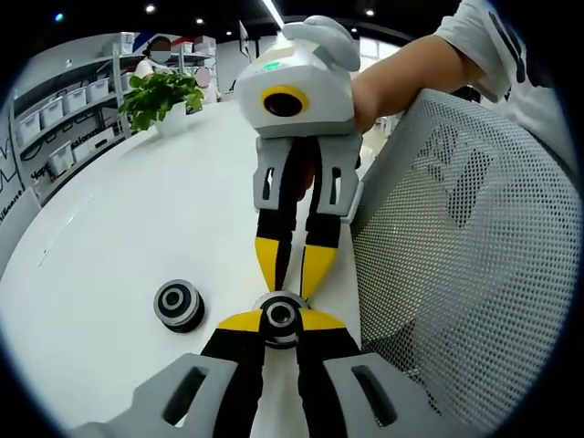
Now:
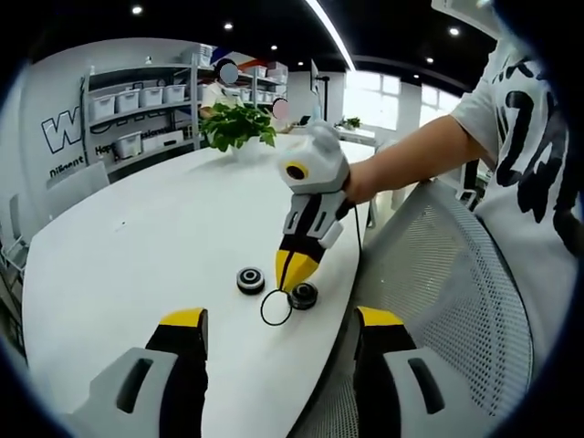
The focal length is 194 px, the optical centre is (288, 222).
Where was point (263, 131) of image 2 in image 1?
[187, 94]
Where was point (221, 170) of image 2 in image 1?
[147, 151]
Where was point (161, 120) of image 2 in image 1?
[90, 123]
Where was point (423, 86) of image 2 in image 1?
[362, 39]
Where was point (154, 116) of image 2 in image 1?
[82, 120]
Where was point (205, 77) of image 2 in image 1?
[129, 65]
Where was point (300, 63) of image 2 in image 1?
[228, 33]
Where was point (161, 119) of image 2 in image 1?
[89, 121]
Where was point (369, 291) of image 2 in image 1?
[380, 269]
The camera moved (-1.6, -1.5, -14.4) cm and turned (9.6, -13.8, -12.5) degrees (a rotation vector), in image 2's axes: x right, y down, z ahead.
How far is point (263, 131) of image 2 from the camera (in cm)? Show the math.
Match in image 1: (187, 94)
Lens distortion: too large to triangulate
Depth ≈ 81.9 cm
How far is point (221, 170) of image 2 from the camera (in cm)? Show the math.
Match in image 1: (147, 151)
Lens distortion: too large to triangulate
Depth ≈ 79.3 cm
